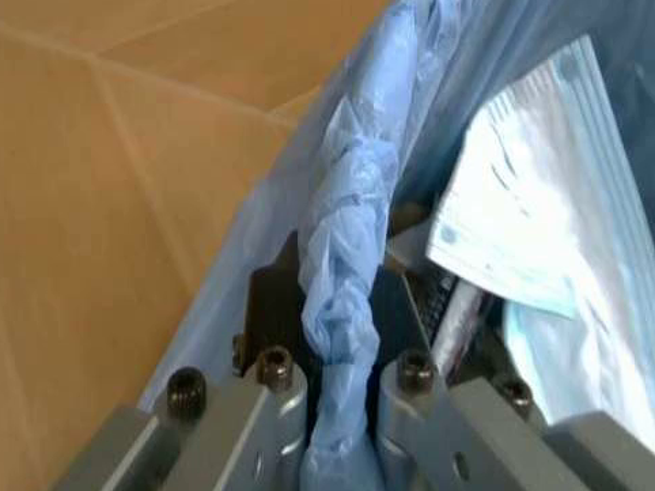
**Question:** Tell me which of the folded blue bag located at column 352, row 221 and the white-blue packet located at column 530, row 221 is more distant from the lens.
**Answer:** The white-blue packet

**Question:** For my depth test, please say which of the point at column 169, row 174 and the point at column 538, row 153 is the farther object.
**Answer:** The point at column 169, row 174

**Question:** What's the camera depth reading for the point at column 363, row 373? Give it in cm.
**Answer:** Around 9.7 cm

**Question:** Guess how far the point at column 428, row 153 is from the lens. Give it in cm.
**Answer:** Around 19.4 cm

**Question:** how much behind the point at column 203, row 222 is the point at column 125, row 11
Give it in cm.
**Answer:** Around 8.6 cm

**Question:** distance from camera to the point at column 557, row 310? Give it in cm.
**Answer:** Around 19.2 cm

**Question:** How far apart, point to point, are the white-blue packet located at column 530, row 221 and the folded blue bag located at column 352, row 221? Give it in cm.
**Answer:** Around 11.5 cm

